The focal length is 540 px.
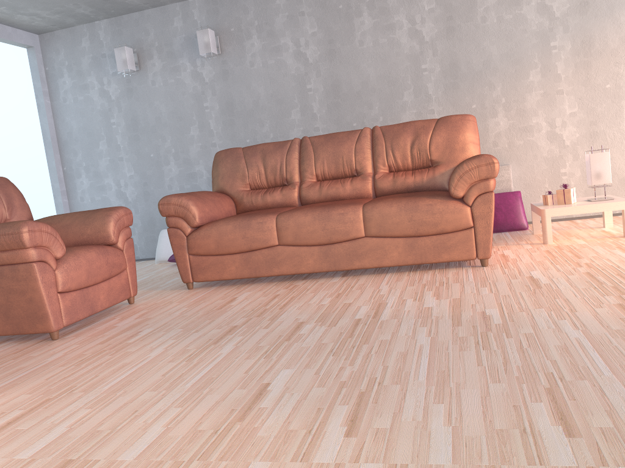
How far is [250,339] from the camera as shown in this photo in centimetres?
233

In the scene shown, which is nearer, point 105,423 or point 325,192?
point 105,423

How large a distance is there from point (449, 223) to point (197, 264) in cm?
165

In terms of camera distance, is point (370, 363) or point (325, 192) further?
point (325, 192)

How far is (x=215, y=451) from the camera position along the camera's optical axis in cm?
138

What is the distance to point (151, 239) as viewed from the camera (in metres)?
5.64

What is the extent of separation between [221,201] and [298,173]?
23.9 inches

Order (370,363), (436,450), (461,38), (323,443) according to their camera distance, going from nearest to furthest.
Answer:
(436,450), (323,443), (370,363), (461,38)

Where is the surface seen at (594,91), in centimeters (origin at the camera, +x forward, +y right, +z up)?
(444, 232, 117)

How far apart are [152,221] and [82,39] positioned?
1.98 meters

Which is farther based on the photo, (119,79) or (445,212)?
(119,79)

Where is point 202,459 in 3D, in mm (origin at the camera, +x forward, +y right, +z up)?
(1345, -274, -562)

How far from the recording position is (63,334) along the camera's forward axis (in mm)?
2865

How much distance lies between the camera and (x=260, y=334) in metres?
2.38

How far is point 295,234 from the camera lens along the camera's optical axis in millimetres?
3394

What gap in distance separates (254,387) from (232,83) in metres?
3.98

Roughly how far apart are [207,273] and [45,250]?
3.64 feet

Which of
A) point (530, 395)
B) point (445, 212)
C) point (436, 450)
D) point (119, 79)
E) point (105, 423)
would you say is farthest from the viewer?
point (119, 79)

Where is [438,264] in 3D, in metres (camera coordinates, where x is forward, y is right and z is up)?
(3.44, 0.80, -0.19)

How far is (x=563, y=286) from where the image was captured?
2.53 m

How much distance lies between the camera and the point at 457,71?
4.68m

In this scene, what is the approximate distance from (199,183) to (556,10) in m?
3.54

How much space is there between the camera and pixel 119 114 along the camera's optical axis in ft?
18.1
